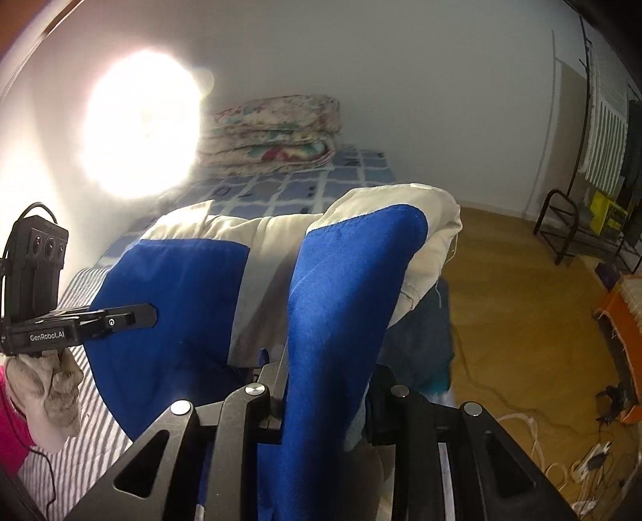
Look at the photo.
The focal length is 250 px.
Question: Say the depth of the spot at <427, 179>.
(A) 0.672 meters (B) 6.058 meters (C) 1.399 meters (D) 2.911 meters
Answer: C

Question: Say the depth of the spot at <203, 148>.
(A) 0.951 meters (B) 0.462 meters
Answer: A

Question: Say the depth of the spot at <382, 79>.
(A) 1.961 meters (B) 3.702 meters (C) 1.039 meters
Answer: C

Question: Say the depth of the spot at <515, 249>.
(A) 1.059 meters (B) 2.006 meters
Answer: A

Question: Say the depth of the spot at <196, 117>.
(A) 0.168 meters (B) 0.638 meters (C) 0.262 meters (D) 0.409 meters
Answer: D

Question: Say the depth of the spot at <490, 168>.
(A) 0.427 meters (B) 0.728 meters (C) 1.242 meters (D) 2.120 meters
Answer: C

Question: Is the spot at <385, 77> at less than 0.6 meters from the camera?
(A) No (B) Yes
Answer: A

